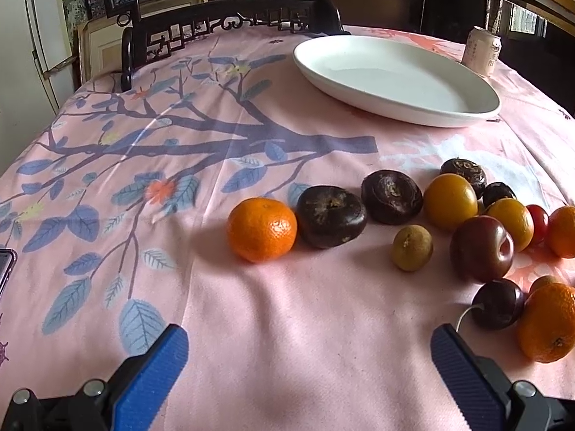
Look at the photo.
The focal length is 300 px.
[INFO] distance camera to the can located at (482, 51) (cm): 38.6
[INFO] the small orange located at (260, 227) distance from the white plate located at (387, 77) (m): 0.303
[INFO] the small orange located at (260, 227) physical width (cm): 3.7
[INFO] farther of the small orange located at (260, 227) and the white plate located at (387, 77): white plate
